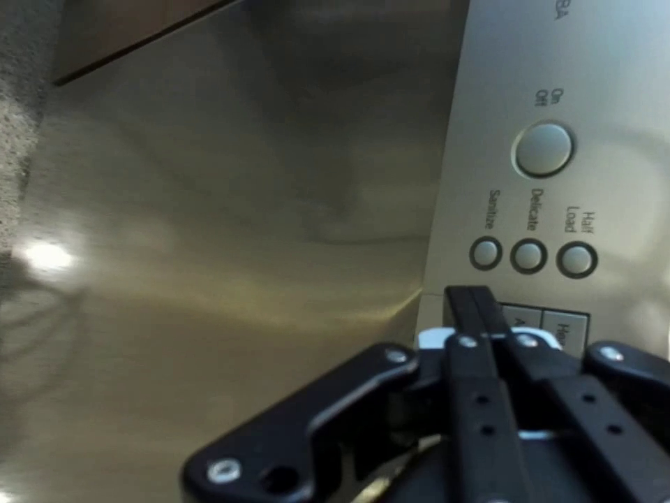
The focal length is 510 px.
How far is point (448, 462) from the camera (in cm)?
8.8
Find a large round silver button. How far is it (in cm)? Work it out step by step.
Position in the image: (543, 149)
Endpoints: (514, 149), (572, 149)
Span in pixels = 572 - 514 = 58 px
Physical span ≈ 2.1 cm
Depth = focal length · physical span / span in pixels = 510 · 2.1 / 58 = 18.5 cm
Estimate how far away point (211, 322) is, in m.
0.34
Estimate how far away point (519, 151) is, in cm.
20.0
